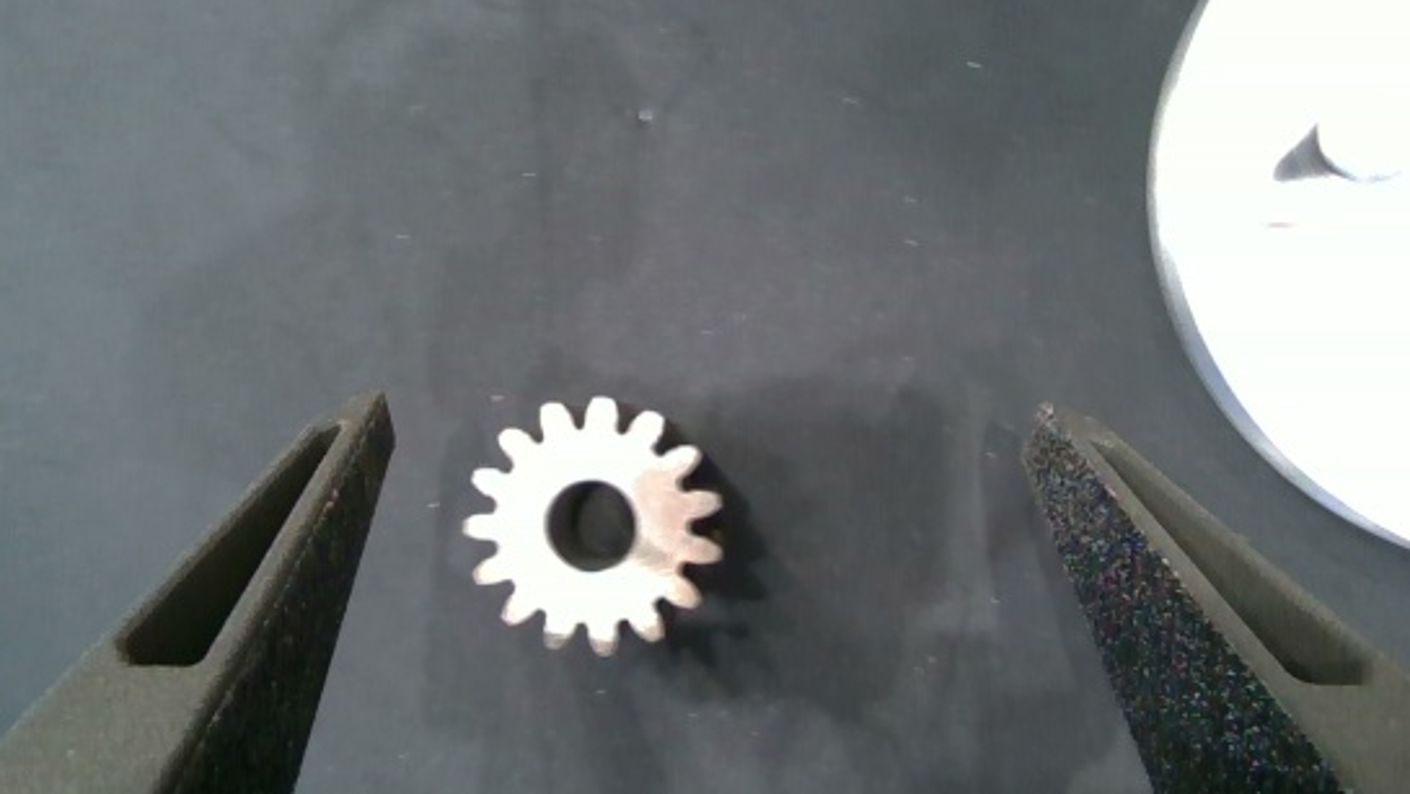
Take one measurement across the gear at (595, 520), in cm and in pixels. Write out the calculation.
Real span: about 3.7 cm
Edges: (580, 625), (612, 403)
Apparent span = sqrt((612 - 580)^2 + (625 - 403)^2) = 224 px
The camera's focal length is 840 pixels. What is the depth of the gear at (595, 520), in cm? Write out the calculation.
Distance = focal length * real span / apparent span = 840 * 3.7 / 224 = 13.9 cm
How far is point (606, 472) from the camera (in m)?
0.14
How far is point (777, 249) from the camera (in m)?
0.16
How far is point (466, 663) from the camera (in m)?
0.16
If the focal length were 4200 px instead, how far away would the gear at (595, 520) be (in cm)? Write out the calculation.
Distance = focal length * real span / apparent span = 4200 * 3.7 / 224 = 69.4 cm
